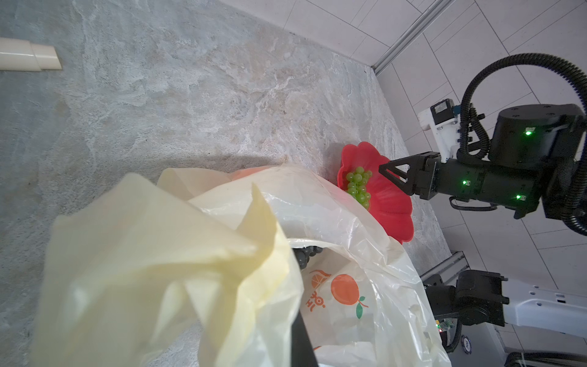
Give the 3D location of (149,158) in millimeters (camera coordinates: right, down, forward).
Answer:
(-193, -45, 293)

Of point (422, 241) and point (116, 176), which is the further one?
point (422, 241)

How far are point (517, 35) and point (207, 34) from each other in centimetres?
81.2

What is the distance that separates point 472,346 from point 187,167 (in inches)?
31.25

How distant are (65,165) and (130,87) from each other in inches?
5.52

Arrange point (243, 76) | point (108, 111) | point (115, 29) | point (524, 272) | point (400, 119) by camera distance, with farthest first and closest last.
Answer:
1. point (400, 119)
2. point (524, 272)
3. point (243, 76)
4. point (115, 29)
5. point (108, 111)

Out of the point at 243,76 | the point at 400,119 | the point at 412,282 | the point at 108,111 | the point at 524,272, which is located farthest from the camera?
the point at 400,119

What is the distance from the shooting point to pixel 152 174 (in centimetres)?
28.9

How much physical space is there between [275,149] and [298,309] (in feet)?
1.227

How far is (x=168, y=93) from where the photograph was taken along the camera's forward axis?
0.339m

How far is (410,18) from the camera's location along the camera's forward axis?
71.0 cm

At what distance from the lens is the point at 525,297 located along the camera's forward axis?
1.146 feet

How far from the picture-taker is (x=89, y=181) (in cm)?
25.1

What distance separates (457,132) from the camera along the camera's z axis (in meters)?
0.326

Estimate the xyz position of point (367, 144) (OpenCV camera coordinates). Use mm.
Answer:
(204, -110, 507)

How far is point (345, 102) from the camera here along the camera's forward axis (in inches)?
24.04

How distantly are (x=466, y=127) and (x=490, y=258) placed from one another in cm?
56.3

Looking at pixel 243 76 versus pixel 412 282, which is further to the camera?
pixel 243 76

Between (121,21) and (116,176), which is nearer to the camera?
(116,176)

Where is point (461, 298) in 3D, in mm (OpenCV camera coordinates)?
(356, 200, 411)

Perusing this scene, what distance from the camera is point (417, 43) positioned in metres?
0.757

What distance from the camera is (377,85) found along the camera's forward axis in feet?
2.532

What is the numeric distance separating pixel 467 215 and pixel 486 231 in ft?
0.203
